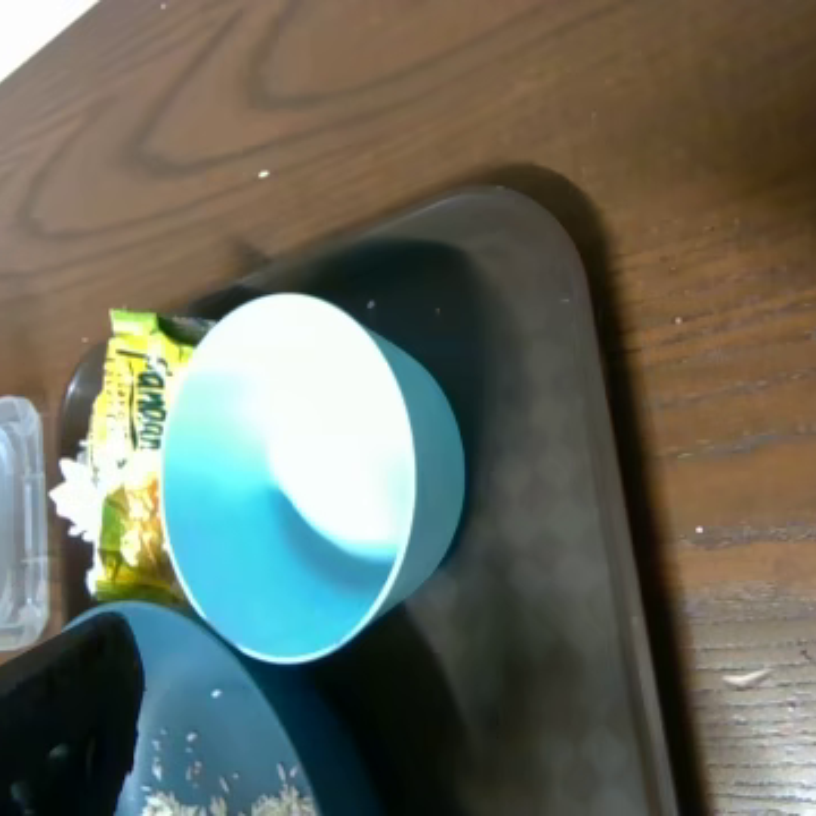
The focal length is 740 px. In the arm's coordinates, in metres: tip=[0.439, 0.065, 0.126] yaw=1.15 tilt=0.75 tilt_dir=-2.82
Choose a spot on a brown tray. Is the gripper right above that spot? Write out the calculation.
Brown tray: at (493, 690)
Spot straight below the gripper: (744, 567)
Error right in the picture ≈ -0.083 m
Error up in the picture ≈ -0.046 m
Picture right, in the arm's axes = (cos(yaw), sin(yaw)) = (cos(1.15), sin(1.15)) = (0.408, 0.913)
Picture up, in the arm's axes = (-sin(yaw), cos(yaw)) = (-0.913, 0.408)
Move = error right × picture right + error up × picture up = -0.083 × (0.408, 0.913) + (-0.046) × (-0.913, 0.408) = (0.008, -0.095) m
New position = tip + move = (0.439, 0.065) + (0.008, -0.095) = (0.447, -0.030) m
Distance to move = √(0.008² + (-0.095)²) = 0.095 m
Lined up (within 0.02 m)? 0.095 ≥ 0.02, so no
